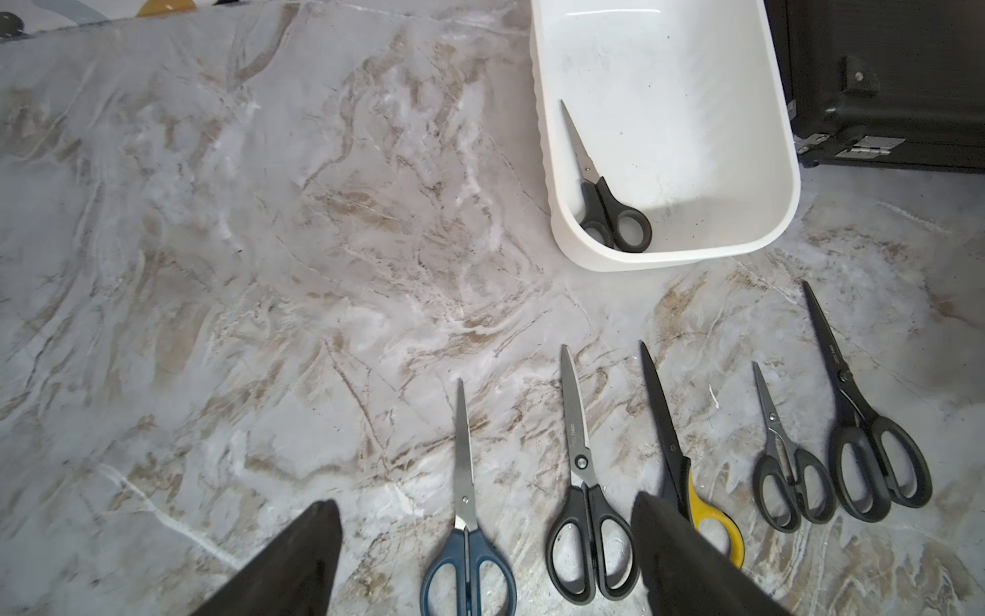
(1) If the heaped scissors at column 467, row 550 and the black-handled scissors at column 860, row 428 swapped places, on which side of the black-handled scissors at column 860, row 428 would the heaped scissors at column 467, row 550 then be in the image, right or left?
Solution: Right
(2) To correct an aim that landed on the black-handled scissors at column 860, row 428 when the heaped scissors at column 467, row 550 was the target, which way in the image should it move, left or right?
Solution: Left
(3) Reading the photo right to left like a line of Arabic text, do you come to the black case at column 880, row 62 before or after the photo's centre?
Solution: Before
